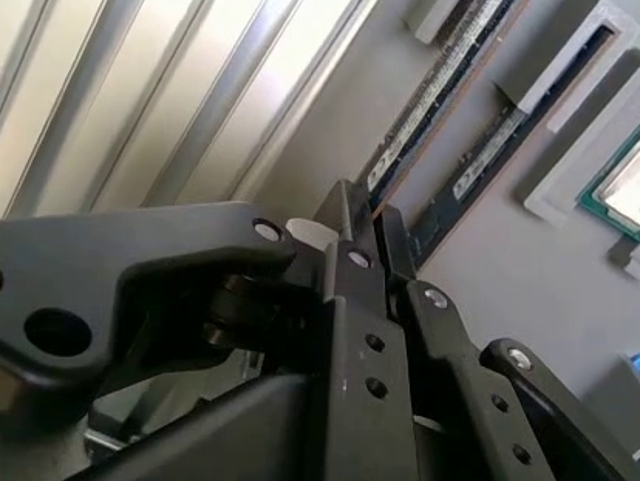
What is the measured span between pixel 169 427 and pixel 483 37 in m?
0.109

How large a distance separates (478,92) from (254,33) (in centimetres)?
7.3

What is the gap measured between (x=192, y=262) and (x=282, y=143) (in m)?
0.120

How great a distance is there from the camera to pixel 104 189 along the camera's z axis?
21.7 cm

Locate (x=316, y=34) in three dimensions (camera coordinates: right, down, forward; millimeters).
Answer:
(-1, -64, 190)

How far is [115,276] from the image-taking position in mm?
79

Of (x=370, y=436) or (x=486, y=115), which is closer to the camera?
(x=370, y=436)

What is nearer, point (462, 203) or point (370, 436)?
point (370, 436)

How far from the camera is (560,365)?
0.245 meters

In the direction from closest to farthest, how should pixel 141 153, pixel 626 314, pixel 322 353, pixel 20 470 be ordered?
pixel 20 470 → pixel 322 353 → pixel 141 153 → pixel 626 314

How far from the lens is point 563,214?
0.661 feet

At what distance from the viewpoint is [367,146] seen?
0.657 feet

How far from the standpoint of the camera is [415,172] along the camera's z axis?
205 mm

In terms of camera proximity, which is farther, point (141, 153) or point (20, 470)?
point (141, 153)

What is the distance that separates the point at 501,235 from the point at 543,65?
0.067 meters

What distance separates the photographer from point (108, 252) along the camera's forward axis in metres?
0.082

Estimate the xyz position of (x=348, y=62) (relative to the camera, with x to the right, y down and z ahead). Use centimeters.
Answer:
(0.9, -5.6, 19.1)

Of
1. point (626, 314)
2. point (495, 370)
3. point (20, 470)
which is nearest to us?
point (20, 470)

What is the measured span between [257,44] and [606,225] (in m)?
0.136

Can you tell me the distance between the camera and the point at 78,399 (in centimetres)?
6.5

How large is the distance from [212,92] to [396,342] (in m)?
0.131

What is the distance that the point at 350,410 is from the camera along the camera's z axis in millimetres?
75

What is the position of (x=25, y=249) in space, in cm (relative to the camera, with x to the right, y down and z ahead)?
(-3.6, 0.1, 7.5)
